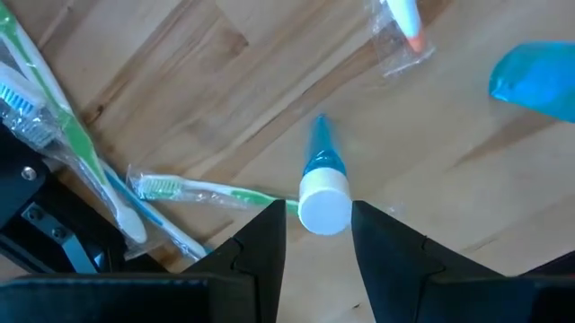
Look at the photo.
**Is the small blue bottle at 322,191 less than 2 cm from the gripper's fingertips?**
yes

